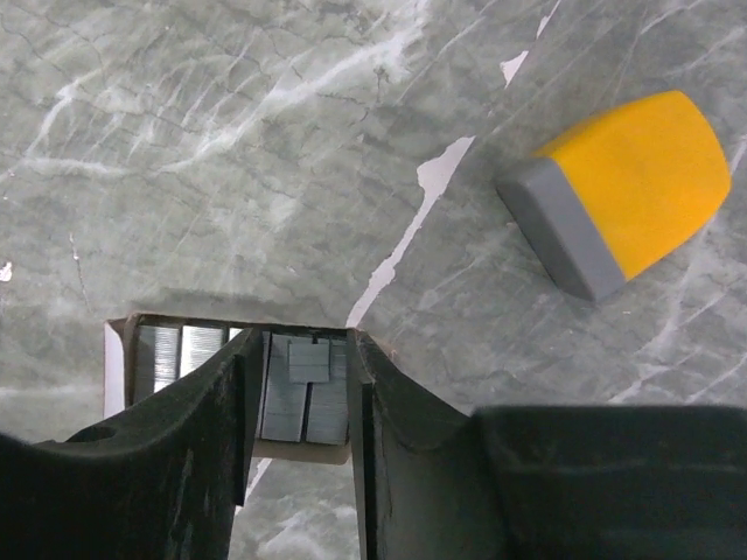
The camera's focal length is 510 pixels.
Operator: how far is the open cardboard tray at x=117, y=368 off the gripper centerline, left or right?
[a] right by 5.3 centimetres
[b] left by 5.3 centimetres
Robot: b
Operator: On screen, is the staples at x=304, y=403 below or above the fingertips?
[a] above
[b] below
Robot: b
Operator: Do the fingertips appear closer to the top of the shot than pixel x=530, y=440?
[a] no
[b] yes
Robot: b
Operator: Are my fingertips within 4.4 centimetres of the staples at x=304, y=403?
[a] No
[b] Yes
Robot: b
